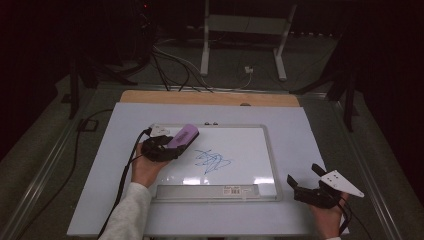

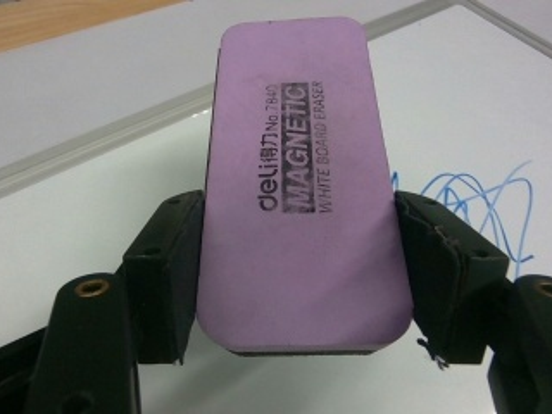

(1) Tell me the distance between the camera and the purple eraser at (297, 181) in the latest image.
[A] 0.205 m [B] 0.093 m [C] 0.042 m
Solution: B
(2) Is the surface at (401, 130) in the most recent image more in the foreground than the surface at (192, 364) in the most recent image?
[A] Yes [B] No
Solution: B
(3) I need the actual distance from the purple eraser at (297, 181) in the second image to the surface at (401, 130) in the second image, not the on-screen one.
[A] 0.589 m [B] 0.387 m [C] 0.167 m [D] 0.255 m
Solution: C
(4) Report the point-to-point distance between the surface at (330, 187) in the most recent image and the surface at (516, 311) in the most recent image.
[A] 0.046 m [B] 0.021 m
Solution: A
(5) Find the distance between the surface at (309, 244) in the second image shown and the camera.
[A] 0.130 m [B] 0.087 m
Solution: B
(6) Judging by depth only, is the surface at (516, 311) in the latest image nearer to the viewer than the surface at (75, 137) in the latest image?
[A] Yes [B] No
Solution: A
